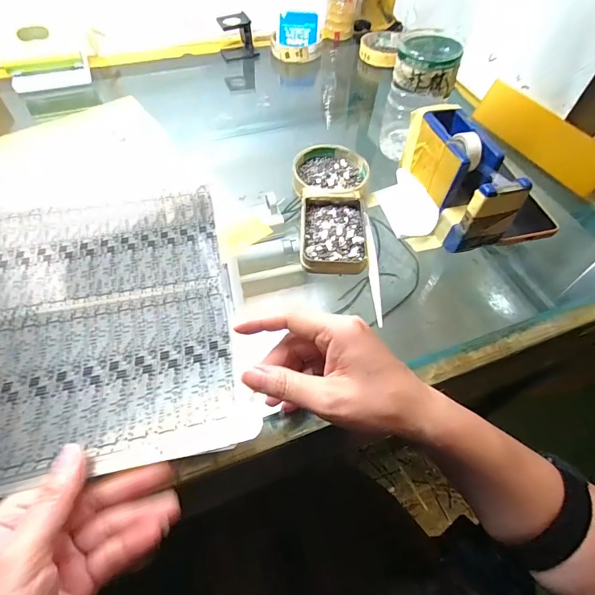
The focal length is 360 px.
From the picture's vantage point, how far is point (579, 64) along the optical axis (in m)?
0.391

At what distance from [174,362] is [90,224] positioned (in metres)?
0.190

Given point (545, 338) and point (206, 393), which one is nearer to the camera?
point (206, 393)

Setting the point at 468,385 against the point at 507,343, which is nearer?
the point at 507,343

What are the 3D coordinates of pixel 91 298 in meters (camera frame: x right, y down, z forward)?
(-0.177, 0.001, 0.314)

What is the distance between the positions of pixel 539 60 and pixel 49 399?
24.17 inches

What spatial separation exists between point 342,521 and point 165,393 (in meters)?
0.323

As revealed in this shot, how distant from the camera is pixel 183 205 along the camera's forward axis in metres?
0.381

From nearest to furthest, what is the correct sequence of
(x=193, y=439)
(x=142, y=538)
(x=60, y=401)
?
(x=142, y=538) < (x=193, y=439) < (x=60, y=401)

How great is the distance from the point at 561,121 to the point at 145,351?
511 millimetres

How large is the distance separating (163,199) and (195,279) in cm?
11.7

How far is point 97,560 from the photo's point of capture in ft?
0.670

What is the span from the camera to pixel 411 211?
0.365 m

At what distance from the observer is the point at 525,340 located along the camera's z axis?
30.9cm

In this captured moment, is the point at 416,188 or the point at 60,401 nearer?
the point at 60,401

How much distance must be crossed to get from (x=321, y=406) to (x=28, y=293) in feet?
0.894

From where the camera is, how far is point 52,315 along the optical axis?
0.303m

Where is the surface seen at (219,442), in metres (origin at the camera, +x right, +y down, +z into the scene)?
(-0.048, 0.090, 0.226)

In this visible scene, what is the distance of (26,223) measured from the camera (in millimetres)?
364

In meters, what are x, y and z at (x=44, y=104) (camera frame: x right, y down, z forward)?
(-0.374, -0.285, 0.542)

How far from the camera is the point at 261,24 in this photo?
25.35 inches

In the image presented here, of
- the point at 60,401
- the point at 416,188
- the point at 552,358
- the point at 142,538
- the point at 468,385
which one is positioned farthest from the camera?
the point at 468,385

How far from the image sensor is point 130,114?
1.549ft
